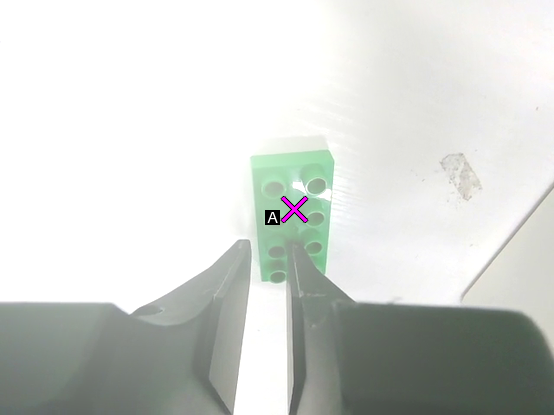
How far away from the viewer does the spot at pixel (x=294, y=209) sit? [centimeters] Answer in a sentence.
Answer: It's 13.8 cm away.
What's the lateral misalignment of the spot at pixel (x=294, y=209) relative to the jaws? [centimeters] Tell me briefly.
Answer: Something like 1.3 cm right.
